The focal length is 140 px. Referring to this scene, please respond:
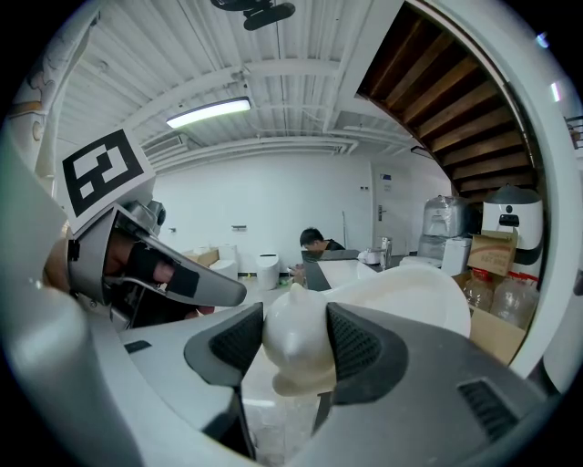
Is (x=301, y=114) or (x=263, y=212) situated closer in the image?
(x=301, y=114)

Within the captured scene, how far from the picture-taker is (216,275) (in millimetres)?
105

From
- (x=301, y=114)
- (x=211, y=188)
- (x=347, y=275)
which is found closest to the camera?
(x=347, y=275)

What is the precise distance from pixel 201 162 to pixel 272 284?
110.70 inches

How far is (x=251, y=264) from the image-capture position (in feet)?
8.767

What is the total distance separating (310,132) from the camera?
2294mm

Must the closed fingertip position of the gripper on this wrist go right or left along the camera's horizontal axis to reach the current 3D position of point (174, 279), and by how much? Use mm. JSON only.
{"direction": "left", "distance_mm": 83}

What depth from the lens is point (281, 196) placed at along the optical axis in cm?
256.8

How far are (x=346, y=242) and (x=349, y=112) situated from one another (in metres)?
2.300

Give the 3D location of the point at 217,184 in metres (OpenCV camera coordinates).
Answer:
(-1.596, -1.027, 2.515)

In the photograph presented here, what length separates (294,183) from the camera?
2553 mm

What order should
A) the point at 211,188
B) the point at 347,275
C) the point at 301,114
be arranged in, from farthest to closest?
the point at 211,188 > the point at 301,114 > the point at 347,275

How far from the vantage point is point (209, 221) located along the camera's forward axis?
101.24 inches

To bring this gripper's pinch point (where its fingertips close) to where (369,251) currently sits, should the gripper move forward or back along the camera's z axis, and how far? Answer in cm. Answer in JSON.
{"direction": "forward", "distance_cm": 56.2}

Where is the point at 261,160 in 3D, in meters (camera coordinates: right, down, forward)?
(-0.658, -1.486, 2.502)

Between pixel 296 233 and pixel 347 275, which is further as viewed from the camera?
pixel 296 233

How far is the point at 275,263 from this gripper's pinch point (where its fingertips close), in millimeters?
2197

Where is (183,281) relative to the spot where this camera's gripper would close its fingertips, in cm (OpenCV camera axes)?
(-7.8, -1.8, -2.2)

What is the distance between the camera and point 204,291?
96 mm

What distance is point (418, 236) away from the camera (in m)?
2.595

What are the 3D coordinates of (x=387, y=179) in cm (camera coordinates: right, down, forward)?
(202.0, -121.1, 255.2)

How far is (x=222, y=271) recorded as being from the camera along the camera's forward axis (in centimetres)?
215.6

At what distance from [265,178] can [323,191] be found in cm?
116.5

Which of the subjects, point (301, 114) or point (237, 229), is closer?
point (301, 114)

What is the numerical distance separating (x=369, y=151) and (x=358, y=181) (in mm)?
790

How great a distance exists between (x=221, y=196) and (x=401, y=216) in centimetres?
384.8

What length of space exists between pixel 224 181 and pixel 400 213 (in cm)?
380.9
